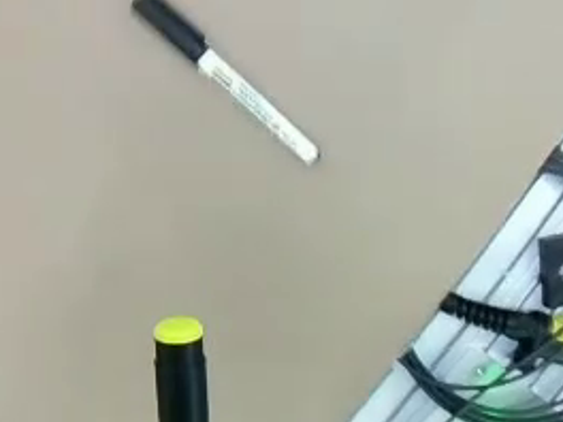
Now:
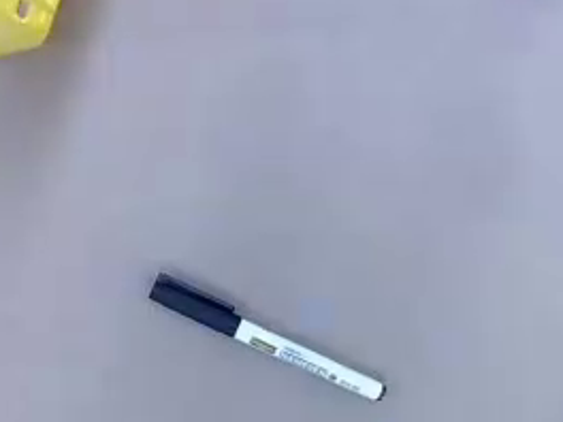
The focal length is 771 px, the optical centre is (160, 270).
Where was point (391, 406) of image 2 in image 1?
[319, 175]
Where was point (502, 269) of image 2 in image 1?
[449, 81]
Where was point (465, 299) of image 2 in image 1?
[411, 96]
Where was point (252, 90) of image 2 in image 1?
out of view
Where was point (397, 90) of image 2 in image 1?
out of view
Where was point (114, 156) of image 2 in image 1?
out of view
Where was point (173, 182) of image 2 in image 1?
out of view
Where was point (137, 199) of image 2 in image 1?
out of view
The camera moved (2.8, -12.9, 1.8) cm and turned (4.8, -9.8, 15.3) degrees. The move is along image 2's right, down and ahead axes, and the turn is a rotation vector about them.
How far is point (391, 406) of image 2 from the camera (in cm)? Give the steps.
In image 1: (319, 175)
Lens distortion: too large to triangulate
Depth by eye ~ 40.9 cm
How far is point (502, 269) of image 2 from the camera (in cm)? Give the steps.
In image 1: (449, 81)
Lens distortion: too large to triangulate
Depth by eye ~ 38.7 cm
